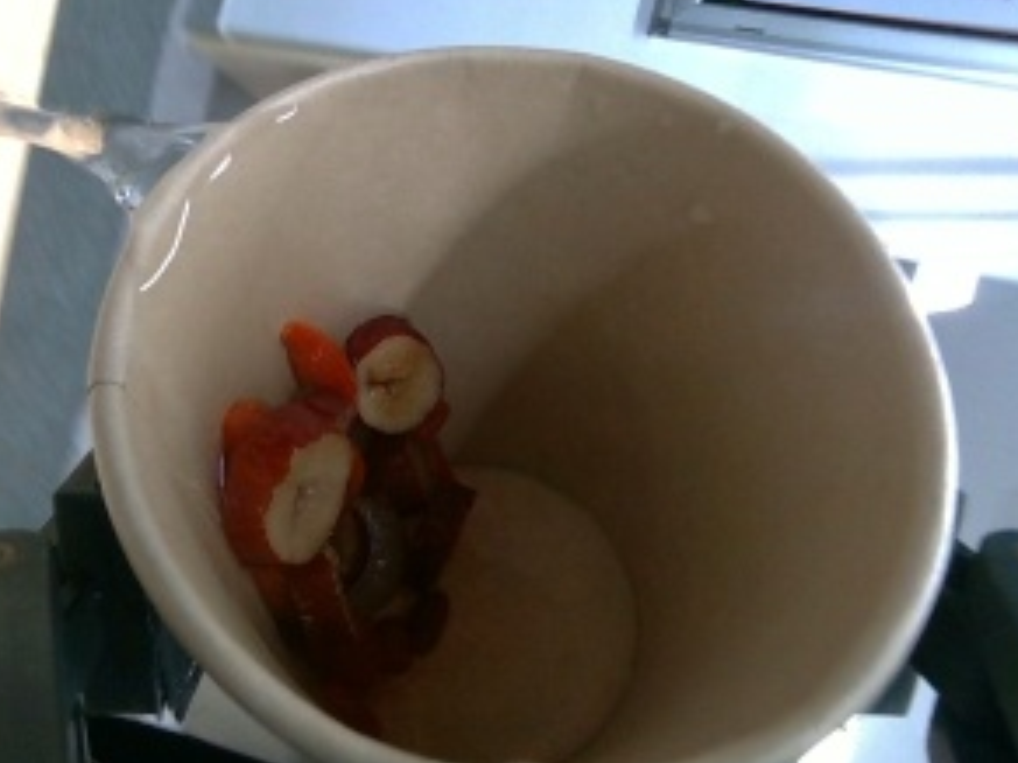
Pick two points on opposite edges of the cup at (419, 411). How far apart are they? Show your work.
Actual size ≈ 7.7 cm
Edge pixels: (96, 411), (949, 411)
Apparent size = 949 - 96 = 853 px
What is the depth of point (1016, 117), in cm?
127.4
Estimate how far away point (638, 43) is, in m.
1.344
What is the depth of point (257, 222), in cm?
9.0
